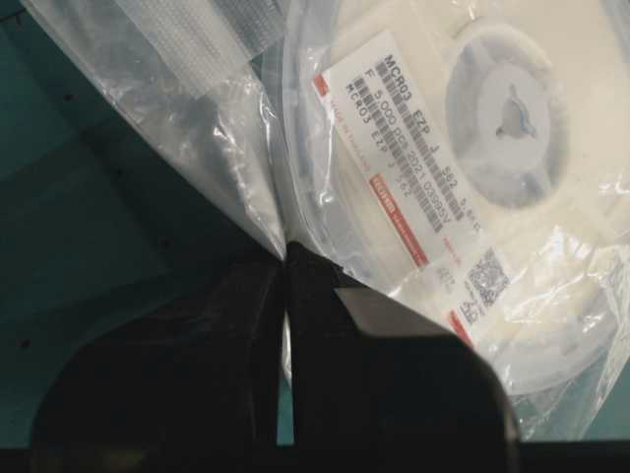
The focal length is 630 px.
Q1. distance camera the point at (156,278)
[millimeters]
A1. About 149 millimeters.

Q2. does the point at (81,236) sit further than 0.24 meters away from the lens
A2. No.

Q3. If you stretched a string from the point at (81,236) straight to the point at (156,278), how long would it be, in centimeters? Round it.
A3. About 3 centimeters.

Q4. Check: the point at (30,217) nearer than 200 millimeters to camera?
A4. Yes.

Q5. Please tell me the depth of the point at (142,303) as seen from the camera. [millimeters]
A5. About 147 millimeters.

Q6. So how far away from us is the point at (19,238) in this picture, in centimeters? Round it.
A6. About 11 centimeters.

